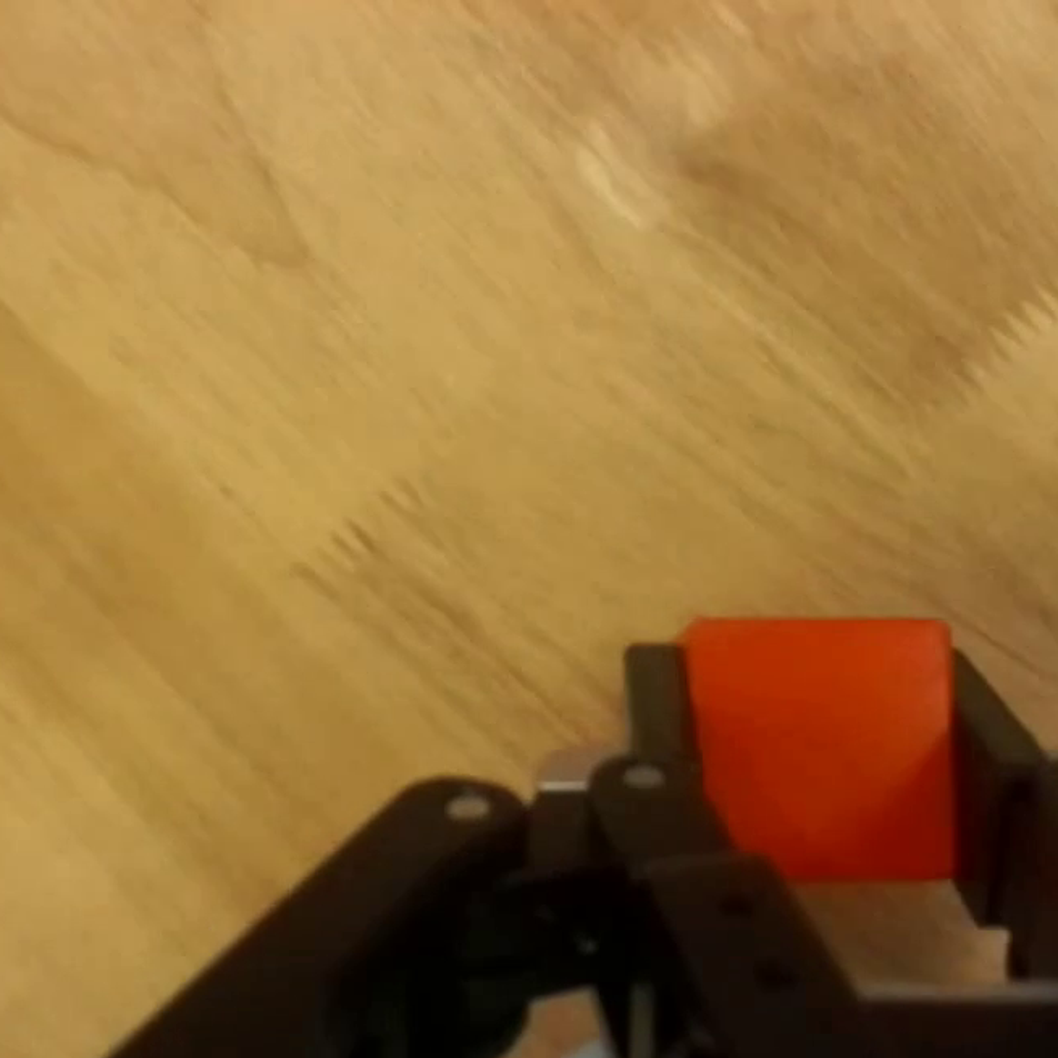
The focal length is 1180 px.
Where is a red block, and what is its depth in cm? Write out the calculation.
Pixel: (832, 774)
Opposite edges: (818, 621), (818, 882)
Span in pixels = 882 - 621 = 261 px
Physical span ≈ 3.2 cm
Depth = focal length · physical span / span in pixels = 1180 · 3.2 / 261 = 14.5 cm
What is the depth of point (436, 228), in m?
0.183
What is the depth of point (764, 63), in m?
0.185
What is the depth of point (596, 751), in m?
0.145
